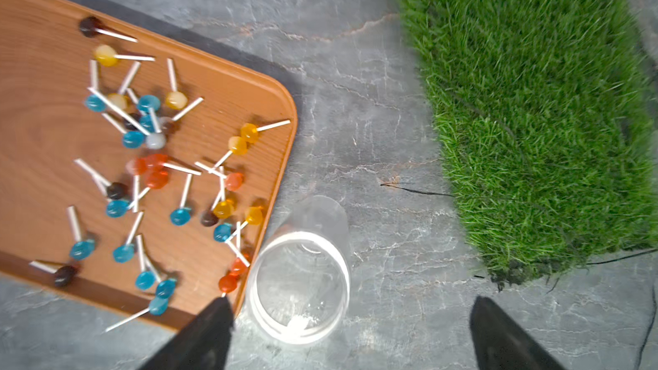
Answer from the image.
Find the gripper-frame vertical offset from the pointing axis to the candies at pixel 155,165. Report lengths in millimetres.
down 23mm
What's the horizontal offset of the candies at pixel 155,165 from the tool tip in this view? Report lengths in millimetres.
left 166mm
